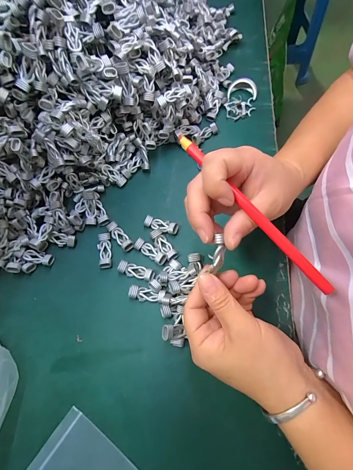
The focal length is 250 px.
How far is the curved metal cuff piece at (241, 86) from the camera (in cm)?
39.6
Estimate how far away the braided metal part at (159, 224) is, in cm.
32.8
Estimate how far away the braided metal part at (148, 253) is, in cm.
31.3
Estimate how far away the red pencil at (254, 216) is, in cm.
20.5
